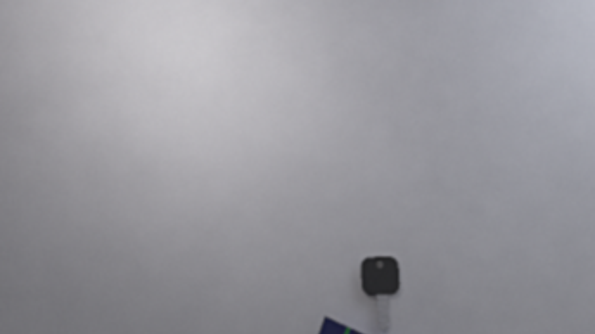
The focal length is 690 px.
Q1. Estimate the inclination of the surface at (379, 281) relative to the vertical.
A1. About 90°.

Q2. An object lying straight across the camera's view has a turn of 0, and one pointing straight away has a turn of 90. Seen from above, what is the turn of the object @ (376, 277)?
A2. About 89°.

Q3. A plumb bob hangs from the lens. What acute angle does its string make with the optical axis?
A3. About 20°.

